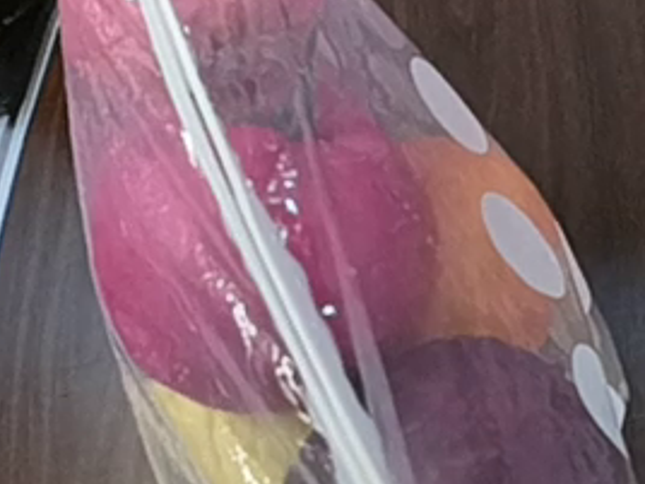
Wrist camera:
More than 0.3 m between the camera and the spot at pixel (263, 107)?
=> No
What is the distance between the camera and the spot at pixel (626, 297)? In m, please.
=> Approximately 0.327 m
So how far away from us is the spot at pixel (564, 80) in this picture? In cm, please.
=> Approximately 39.1 cm
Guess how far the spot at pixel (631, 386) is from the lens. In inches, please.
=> Approximately 12.2 in
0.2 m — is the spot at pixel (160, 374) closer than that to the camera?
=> Yes
